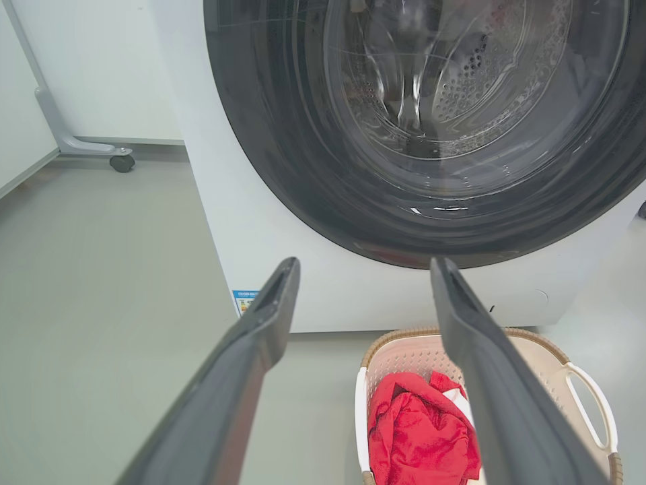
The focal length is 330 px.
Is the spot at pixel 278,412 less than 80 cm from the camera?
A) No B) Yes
B
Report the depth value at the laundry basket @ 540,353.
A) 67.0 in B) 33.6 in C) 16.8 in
C
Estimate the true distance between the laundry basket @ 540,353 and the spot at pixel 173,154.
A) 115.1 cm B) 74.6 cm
A
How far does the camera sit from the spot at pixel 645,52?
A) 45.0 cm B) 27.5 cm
B
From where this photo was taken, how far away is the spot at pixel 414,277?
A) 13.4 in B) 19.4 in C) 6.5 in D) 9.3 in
B
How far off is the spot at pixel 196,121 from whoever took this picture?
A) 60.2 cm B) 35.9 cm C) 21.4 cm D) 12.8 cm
B
